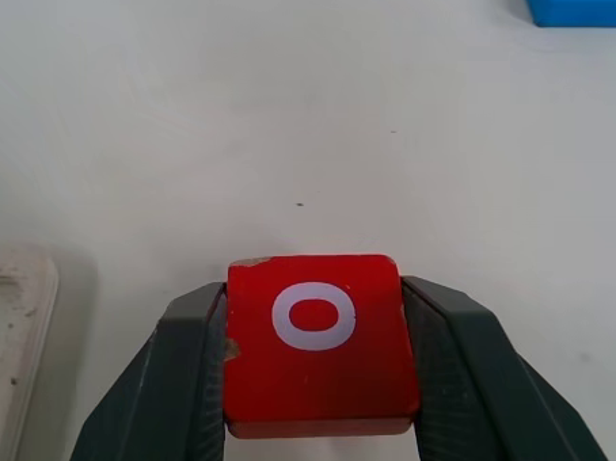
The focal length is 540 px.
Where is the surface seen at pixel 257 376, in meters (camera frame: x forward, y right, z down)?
(0.088, -0.009, 0.024)

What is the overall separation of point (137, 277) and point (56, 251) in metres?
0.02

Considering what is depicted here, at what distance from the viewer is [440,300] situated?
0.286ft

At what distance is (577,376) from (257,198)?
82mm

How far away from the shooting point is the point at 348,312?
96mm

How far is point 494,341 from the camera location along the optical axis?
7.2 cm

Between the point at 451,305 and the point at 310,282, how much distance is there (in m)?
0.03

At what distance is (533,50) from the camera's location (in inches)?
6.50

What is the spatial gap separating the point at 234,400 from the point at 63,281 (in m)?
0.06

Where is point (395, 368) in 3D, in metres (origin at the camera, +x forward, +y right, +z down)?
(0.089, 0.014, 0.023)

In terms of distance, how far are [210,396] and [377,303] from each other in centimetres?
3.8

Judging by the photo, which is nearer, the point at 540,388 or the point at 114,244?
the point at 540,388

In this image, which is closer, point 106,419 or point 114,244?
point 106,419

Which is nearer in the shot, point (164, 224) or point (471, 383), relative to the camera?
point (471, 383)

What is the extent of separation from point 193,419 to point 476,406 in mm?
33

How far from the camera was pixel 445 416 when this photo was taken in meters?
0.07

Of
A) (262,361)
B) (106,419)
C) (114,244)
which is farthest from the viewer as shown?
(114,244)

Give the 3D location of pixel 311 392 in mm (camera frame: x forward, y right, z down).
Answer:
(86, 1, 26)

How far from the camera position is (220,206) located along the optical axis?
13.4 cm

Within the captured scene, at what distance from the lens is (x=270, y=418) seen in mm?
83

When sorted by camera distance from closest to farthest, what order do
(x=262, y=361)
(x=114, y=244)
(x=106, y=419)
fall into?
(x=106, y=419) < (x=262, y=361) < (x=114, y=244)

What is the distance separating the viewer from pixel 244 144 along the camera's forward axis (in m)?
0.15

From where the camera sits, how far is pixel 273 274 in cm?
10.2
